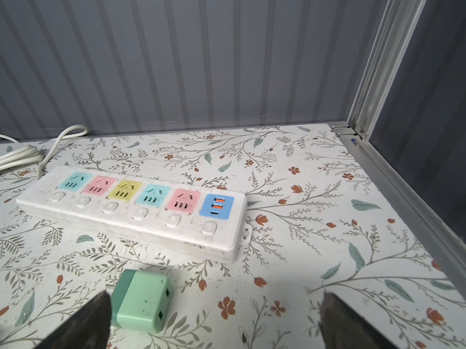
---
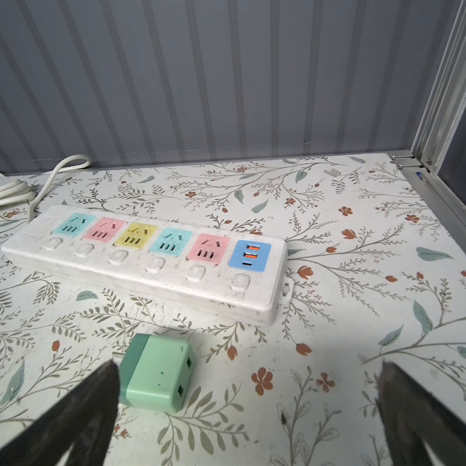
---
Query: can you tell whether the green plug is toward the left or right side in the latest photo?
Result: Left.
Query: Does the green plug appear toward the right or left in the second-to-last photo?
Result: Left.
